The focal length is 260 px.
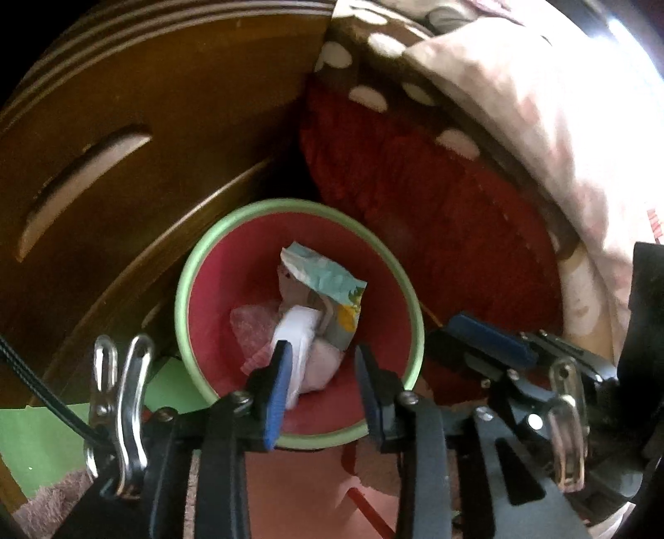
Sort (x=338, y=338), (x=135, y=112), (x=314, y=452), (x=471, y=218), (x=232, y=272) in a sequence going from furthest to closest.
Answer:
(x=314, y=452), (x=338, y=338), (x=232, y=272), (x=471, y=218), (x=135, y=112)

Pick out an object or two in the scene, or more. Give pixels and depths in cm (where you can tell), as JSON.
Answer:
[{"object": "green sheet", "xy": [46, 435]}, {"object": "crumpled printed wrapper", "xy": [328, 286], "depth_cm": 29.0}, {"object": "red bedspread", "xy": [436, 216], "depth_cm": 22.0}, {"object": "dark wooden cabinet", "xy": [145, 125], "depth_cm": 8.8}]

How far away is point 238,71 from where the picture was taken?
10.7 centimetres

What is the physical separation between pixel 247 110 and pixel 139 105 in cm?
8.9

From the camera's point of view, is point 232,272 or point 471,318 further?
point 232,272

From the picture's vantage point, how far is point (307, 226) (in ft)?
0.93

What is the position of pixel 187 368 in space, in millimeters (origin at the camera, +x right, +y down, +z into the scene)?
(-112, 73, 183)

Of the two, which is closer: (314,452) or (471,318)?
(471,318)

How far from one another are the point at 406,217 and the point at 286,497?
0.51 m

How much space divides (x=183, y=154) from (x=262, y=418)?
156mm

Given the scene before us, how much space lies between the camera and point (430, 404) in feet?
0.23

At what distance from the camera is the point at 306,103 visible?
0.20 metres

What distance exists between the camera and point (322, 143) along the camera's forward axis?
0.23 m

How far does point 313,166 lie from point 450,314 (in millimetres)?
255

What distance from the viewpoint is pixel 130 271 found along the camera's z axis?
0.16 m

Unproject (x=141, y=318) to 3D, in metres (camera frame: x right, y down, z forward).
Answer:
(-0.191, 0.038, 0.218)

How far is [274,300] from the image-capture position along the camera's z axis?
1.380 ft

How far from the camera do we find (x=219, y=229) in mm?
217
